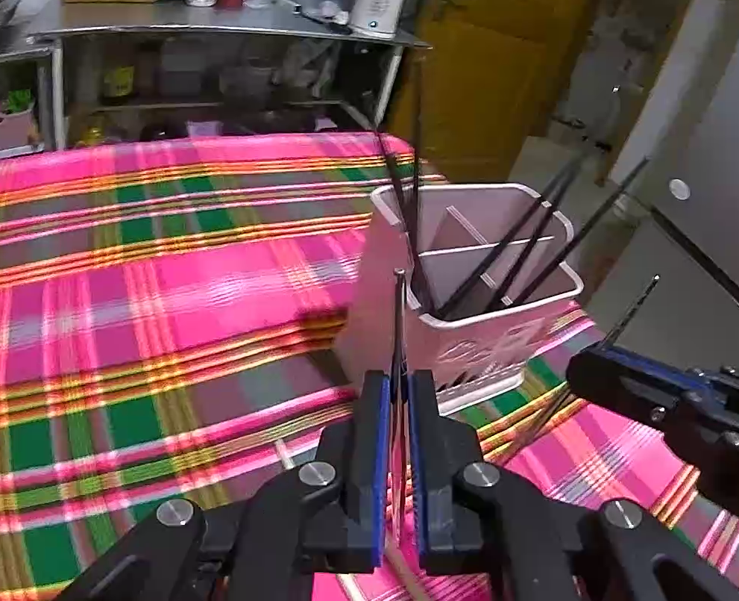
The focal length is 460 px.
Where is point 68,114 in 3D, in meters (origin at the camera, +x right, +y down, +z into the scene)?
(-0.966, -0.558, 1.134)

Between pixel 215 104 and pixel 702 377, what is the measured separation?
1552 millimetres

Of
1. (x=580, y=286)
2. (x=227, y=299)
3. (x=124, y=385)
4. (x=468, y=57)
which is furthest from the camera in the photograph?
(x=468, y=57)

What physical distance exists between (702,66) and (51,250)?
123.11 inches

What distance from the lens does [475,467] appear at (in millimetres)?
81

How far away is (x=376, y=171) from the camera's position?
610 mm

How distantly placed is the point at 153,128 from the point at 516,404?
152.1 centimetres

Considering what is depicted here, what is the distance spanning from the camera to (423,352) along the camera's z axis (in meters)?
0.27

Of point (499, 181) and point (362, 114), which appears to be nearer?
point (362, 114)

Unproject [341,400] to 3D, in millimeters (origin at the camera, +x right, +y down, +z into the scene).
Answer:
(-20, 73, 329)

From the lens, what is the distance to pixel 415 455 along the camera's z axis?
3.43 inches

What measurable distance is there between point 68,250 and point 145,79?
47.28 inches

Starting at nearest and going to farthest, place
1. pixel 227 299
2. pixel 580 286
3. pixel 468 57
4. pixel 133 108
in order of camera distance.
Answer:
pixel 580 286
pixel 227 299
pixel 133 108
pixel 468 57

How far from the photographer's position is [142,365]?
0.30 m

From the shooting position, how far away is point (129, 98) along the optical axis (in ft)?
4.10

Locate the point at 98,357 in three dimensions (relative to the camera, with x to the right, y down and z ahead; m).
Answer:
(-0.201, 0.046, 0.295)

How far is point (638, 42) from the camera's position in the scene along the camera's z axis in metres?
2.94

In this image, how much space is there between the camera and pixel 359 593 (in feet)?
0.76

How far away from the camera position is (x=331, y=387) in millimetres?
335

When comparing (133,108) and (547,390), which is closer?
(547,390)

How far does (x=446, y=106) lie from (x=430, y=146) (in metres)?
0.18

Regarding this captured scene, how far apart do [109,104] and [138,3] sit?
33.8 centimetres

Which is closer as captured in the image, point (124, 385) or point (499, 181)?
point (124, 385)
